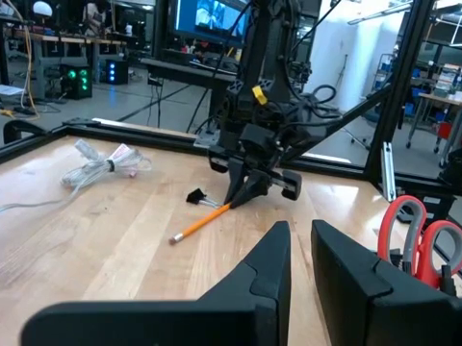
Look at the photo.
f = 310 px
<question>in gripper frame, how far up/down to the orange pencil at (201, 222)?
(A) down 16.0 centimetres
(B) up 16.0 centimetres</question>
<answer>(A) down 16.0 centimetres</answer>
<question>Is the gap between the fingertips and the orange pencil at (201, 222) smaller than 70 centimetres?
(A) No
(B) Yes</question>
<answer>(B) Yes</answer>
